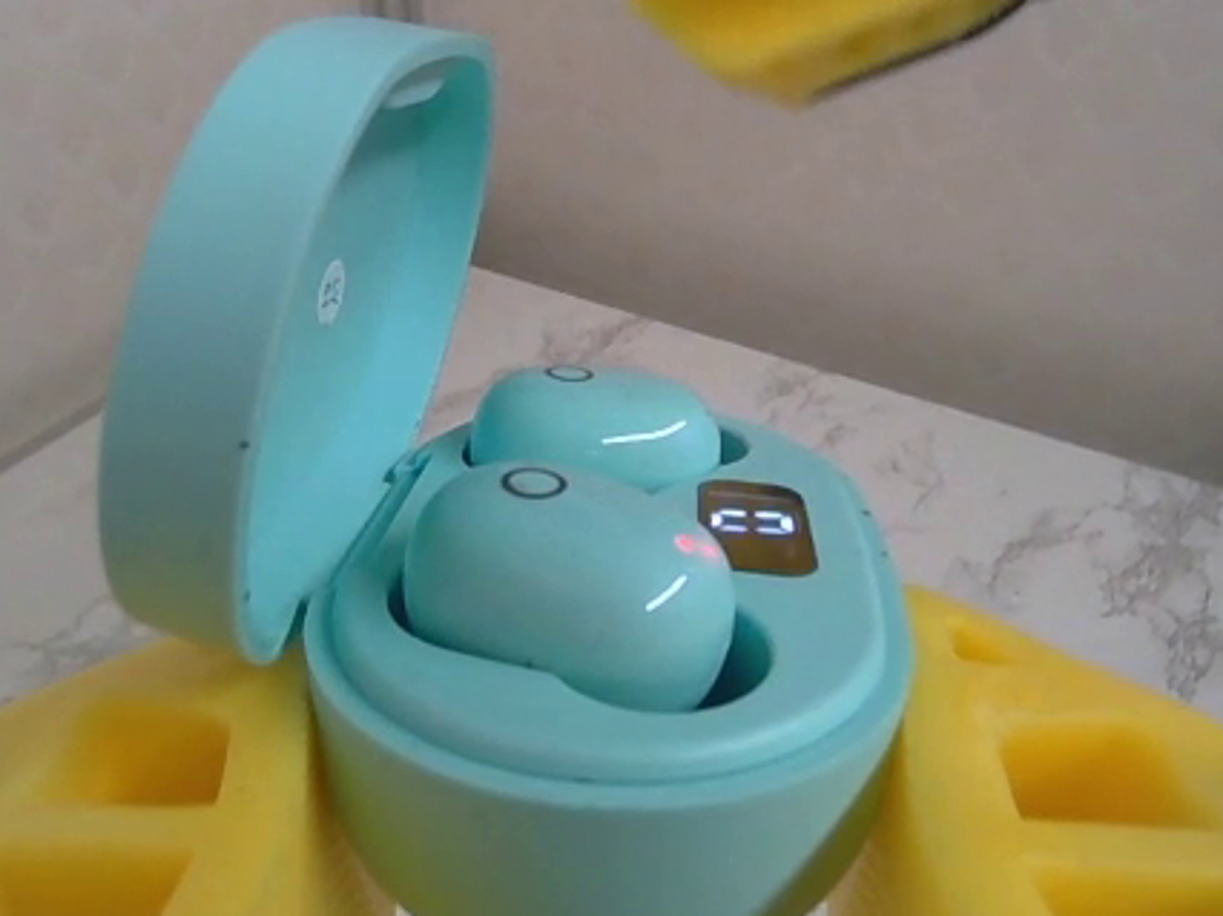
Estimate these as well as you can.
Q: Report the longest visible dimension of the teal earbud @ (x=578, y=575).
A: 2.0 centimeters
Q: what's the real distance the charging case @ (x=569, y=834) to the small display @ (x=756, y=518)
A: 3.2 centimeters
